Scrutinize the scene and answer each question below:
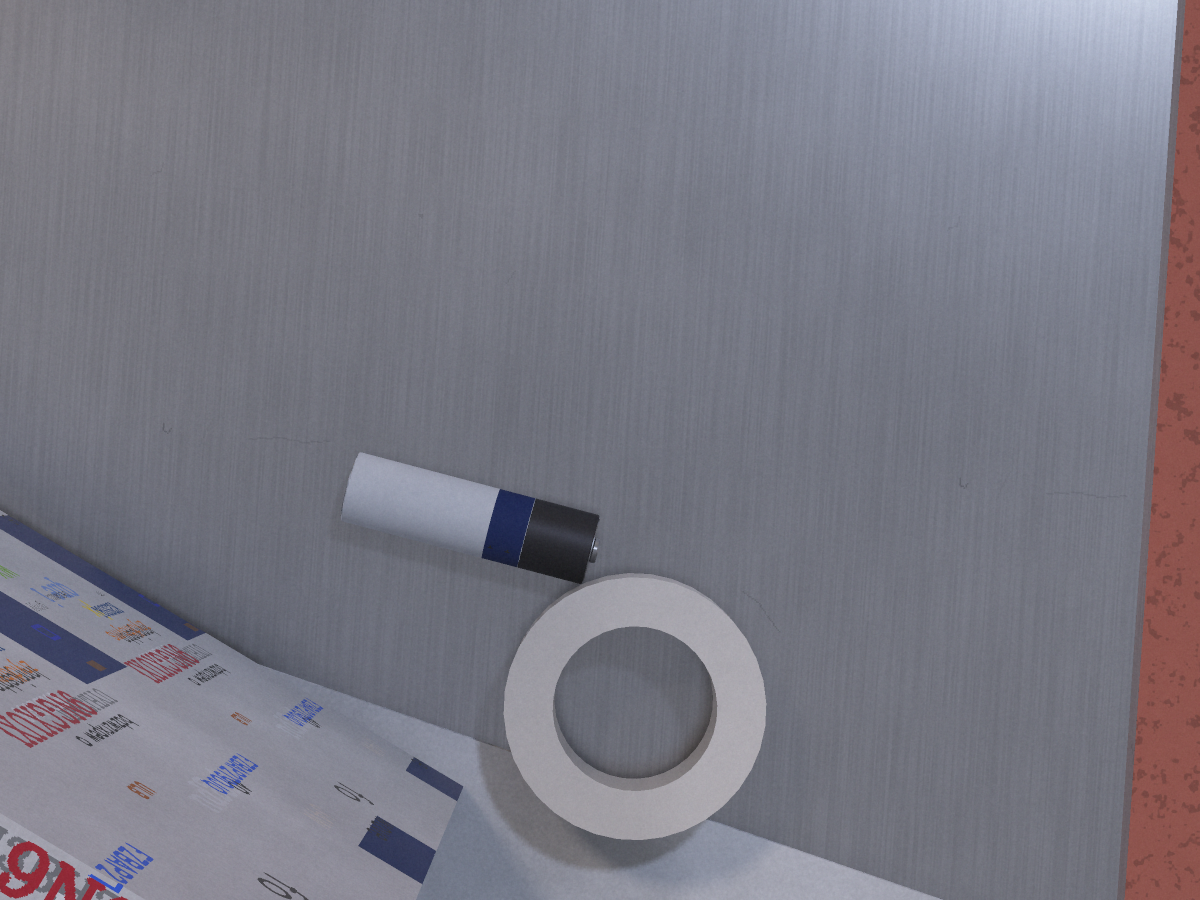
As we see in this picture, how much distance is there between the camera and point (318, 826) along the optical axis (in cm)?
38.7

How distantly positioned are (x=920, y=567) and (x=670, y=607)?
5.6 centimetres

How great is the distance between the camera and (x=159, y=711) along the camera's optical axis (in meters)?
0.402

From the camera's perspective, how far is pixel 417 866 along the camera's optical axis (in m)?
0.401

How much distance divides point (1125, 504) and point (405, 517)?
0.145m

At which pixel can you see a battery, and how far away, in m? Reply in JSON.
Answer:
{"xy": [470, 518], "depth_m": 0.496}

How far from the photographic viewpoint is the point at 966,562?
1.675ft

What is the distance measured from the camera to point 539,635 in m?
0.489

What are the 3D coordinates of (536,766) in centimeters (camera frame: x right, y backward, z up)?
(-1.2, -48.9, -6.1)

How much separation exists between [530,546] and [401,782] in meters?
0.056

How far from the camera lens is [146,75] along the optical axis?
20.12 inches

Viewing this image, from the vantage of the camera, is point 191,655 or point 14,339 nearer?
point 191,655

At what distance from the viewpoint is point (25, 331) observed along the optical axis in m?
0.511

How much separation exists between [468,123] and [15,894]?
0.253 meters

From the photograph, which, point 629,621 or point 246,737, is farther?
point 629,621

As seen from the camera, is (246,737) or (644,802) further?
(644,802)

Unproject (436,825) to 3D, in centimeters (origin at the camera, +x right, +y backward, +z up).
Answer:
(-2.9, -44.7, -6.7)

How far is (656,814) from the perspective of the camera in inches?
19.26
